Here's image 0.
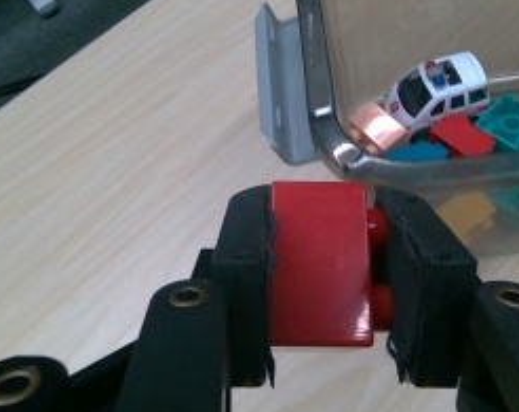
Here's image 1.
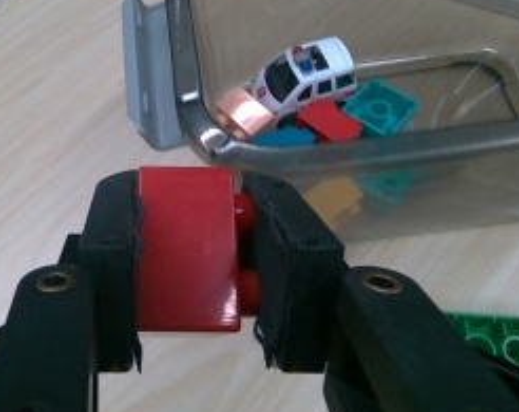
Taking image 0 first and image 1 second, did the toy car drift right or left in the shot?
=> left
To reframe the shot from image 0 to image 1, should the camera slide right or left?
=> right
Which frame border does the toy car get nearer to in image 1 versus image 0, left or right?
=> left
